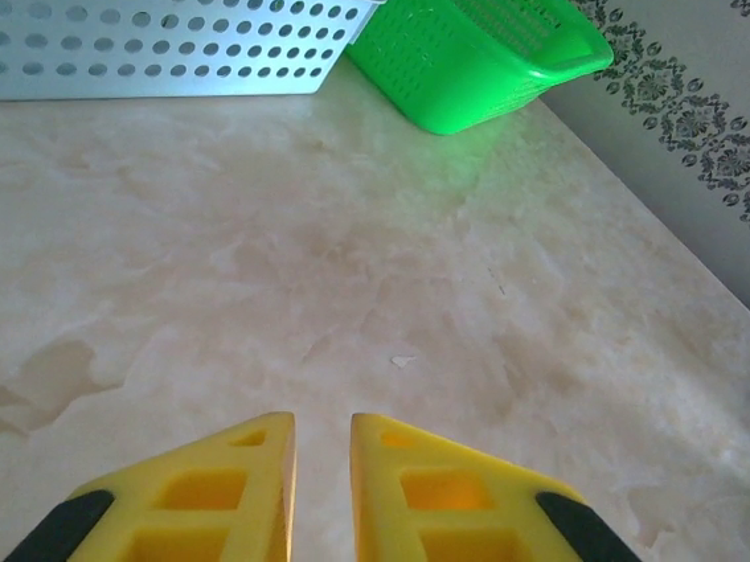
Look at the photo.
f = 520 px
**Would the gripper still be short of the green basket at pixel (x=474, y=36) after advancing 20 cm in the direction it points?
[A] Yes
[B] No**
A

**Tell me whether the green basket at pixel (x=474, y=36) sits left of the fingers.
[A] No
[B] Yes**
A

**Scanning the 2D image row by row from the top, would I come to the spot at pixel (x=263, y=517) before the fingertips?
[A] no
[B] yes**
A

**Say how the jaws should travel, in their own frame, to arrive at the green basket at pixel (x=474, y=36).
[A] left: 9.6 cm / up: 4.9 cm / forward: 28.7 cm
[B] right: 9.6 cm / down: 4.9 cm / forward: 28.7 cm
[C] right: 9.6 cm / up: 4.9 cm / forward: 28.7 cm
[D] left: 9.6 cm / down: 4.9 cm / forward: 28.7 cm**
C

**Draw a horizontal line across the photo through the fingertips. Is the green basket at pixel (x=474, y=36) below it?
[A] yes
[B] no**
B

